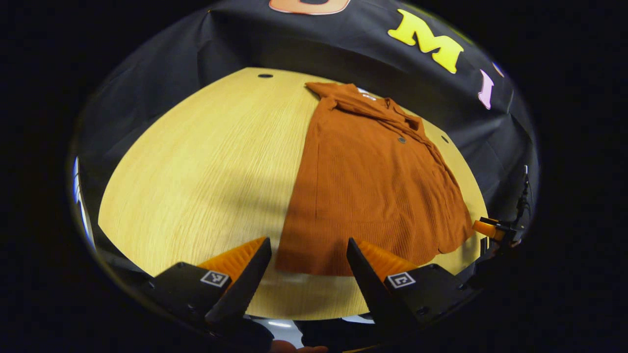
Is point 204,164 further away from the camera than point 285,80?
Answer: no
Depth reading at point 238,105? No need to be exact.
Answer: 0.27 meters
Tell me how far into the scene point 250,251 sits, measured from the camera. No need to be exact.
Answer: 0.11 meters
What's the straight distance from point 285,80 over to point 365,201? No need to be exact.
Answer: 0.48 meters
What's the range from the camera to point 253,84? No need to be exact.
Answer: 0.35 meters
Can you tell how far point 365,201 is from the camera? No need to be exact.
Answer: 0.20 meters
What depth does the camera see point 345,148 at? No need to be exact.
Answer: 0.25 meters
